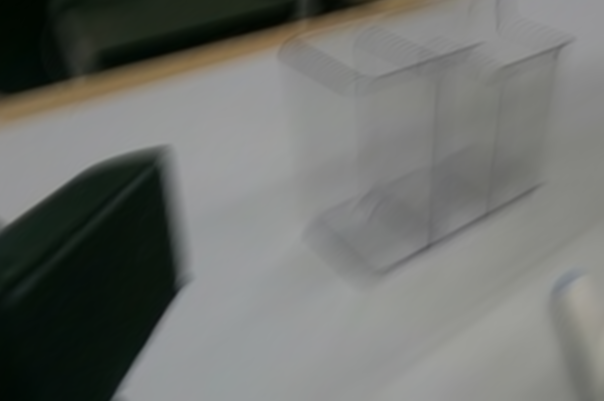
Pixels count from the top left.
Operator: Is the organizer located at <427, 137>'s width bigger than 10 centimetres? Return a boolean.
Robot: true
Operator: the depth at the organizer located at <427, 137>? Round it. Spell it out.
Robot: twenty-five centimetres
